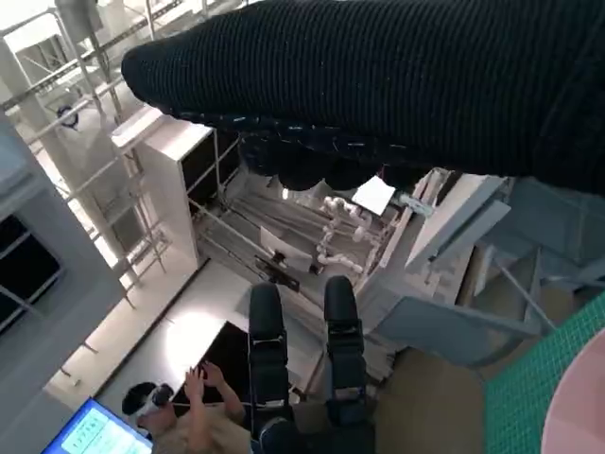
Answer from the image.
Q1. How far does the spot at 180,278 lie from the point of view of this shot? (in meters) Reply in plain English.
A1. About 4.23 meters from the camera.

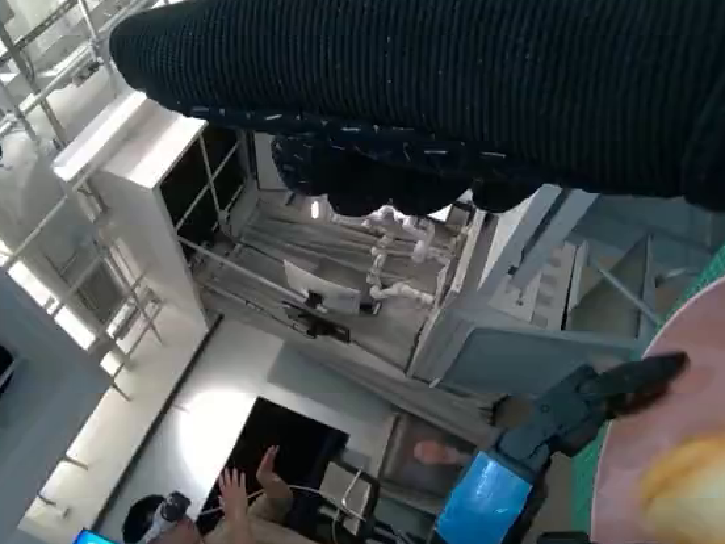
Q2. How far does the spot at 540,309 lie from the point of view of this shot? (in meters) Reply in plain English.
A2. About 3.19 meters from the camera.

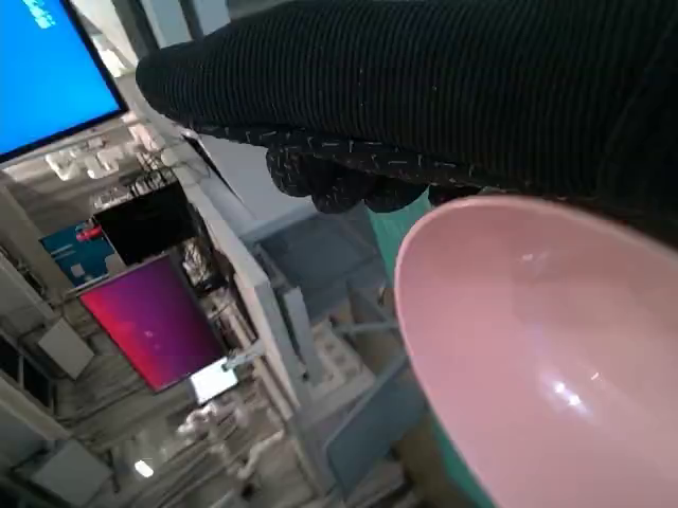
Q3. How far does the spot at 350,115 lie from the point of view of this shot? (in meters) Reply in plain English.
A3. About 0.07 meters from the camera.

